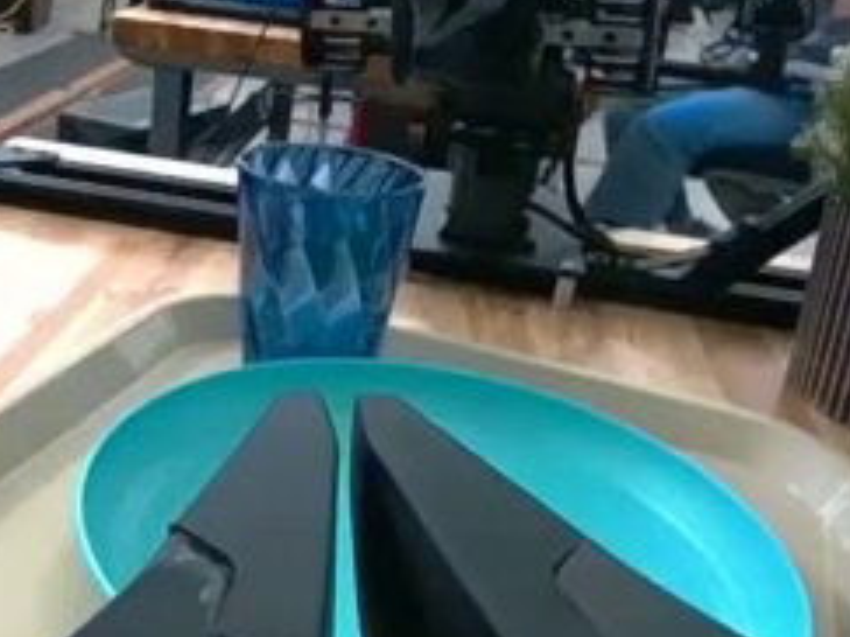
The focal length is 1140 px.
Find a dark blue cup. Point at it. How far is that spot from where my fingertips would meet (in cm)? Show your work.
Where the fingertips would meet: pixel (368, 452), depth ≈ 11.0 cm
Dark blue cup: pixel (330, 197), depth ≈ 50.6 cm
Ahead = object depth - fingertip depth = 50.6 - 11.0 = 39.6 cm
Right of the fingertips ≈ 2.0 cm
Down from the fingertips ≈ -4.4 cm
Straight-line distance = sqrt(ahead^2 + right^2 + down^2) = sqrt(39.6^2 + 2.0^2 + (-4.4)^2) = 39.9 cm
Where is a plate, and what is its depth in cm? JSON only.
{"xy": [599, 474], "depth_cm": 46.9}
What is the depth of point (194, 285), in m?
0.677
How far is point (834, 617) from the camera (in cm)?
41.1
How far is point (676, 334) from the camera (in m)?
0.681
